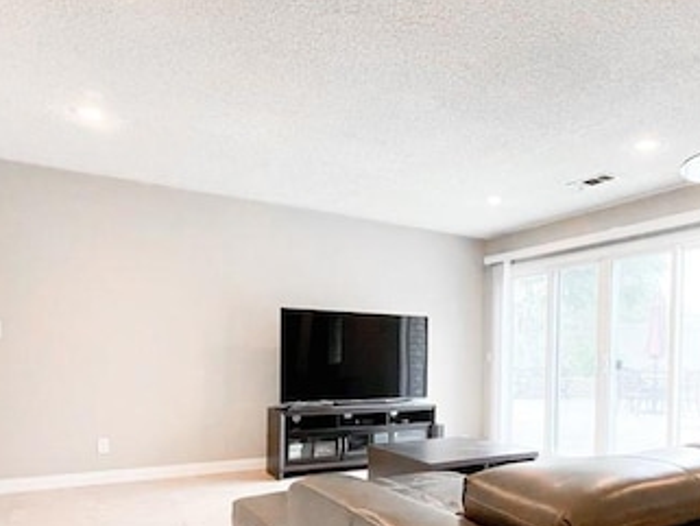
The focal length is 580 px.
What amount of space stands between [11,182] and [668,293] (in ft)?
16.3

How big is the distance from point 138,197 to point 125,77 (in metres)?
2.02

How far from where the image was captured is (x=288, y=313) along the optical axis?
17.3 ft

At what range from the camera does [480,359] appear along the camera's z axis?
20.8ft

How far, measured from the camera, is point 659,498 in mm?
1025

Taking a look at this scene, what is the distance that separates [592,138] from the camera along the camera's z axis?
3.52 meters

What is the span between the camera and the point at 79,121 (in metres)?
4.05

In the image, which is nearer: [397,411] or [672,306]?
[672,306]

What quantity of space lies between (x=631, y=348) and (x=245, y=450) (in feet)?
11.5

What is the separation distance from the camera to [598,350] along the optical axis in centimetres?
490

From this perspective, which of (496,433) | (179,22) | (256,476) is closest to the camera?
(179,22)

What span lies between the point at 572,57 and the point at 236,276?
3.55 meters

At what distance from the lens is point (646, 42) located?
2.45 m

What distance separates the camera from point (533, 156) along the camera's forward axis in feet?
12.8

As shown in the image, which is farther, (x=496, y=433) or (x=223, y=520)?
(x=496, y=433)

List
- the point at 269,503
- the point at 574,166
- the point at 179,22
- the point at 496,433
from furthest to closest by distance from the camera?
the point at 496,433 → the point at 574,166 → the point at 179,22 → the point at 269,503

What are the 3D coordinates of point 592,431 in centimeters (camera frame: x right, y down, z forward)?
(222, 153, 486)

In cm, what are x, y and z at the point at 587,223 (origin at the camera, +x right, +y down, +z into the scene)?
(218, -36, 512)

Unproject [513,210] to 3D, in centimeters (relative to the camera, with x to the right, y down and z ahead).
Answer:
(152, -47, 530)

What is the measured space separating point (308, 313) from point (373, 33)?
3.00 metres

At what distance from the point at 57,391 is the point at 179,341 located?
906 millimetres

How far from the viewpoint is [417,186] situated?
4770mm

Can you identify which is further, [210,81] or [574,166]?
[574,166]
